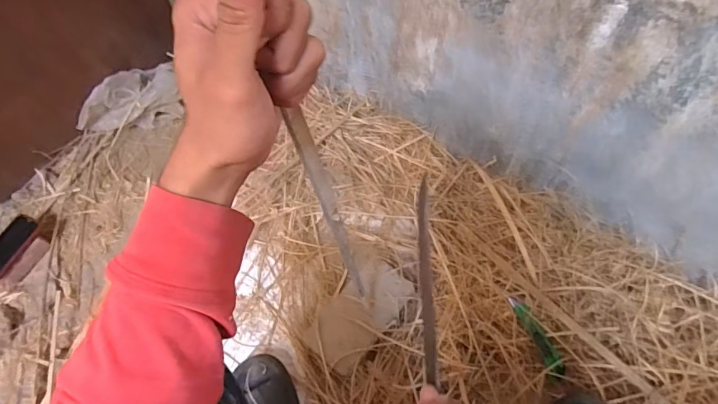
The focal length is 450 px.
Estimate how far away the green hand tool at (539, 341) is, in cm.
79.3
